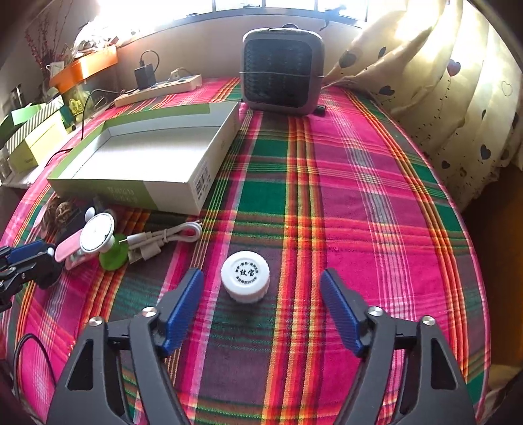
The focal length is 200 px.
1. How wide do my fingers need to spread to hold the white round jar (inches)? No need to be exact.
1 in
2. how far apart the grey fan seen at x=283, y=70 and the white round jar seen at x=246, y=281
In inches, please. No need to be exact.
10 in
